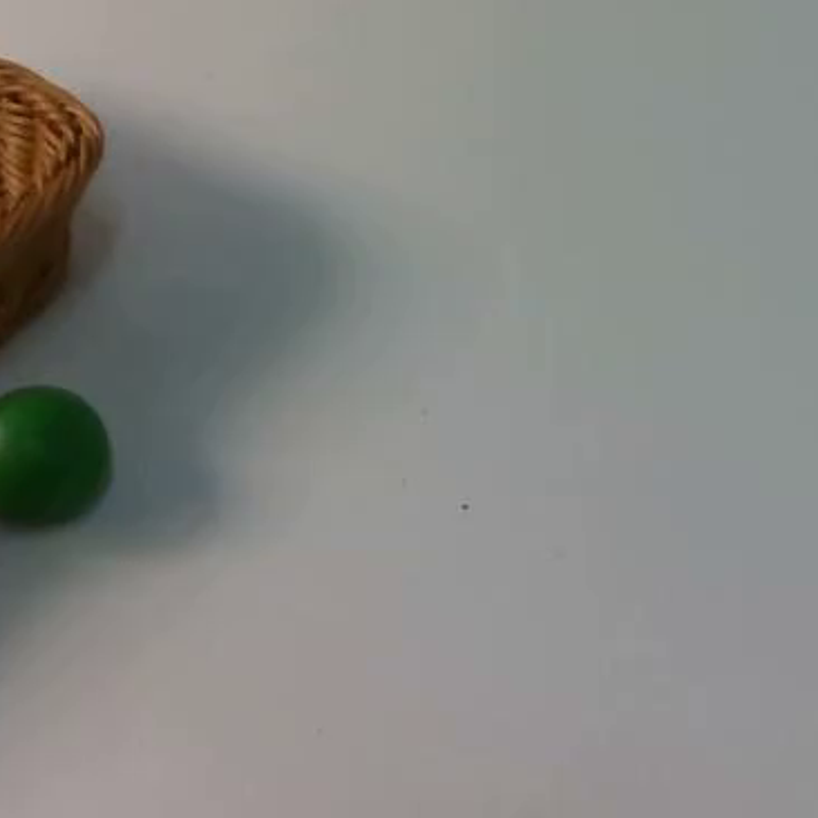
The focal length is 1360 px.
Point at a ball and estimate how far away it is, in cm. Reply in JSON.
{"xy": [36, 448], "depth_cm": 43.9}
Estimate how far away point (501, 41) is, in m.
0.618
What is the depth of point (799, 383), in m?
0.488
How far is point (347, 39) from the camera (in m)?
0.623
